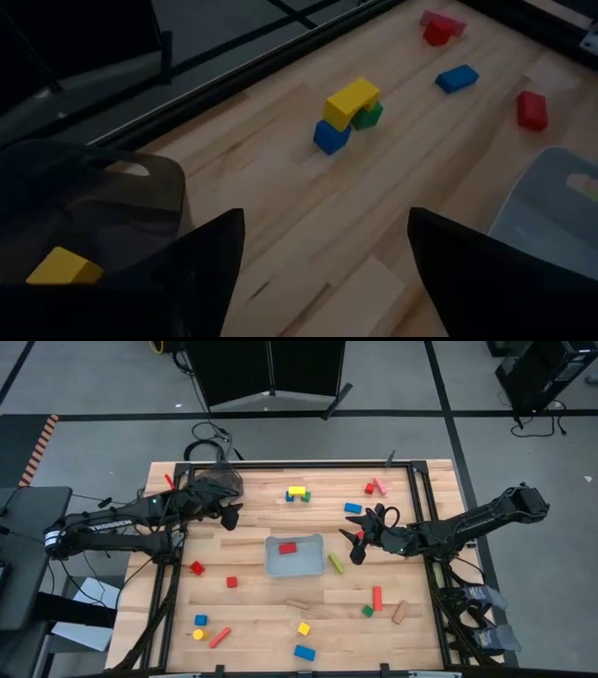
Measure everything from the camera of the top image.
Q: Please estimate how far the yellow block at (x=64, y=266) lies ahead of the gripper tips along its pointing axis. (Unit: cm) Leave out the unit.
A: 9
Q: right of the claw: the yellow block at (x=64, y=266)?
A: no
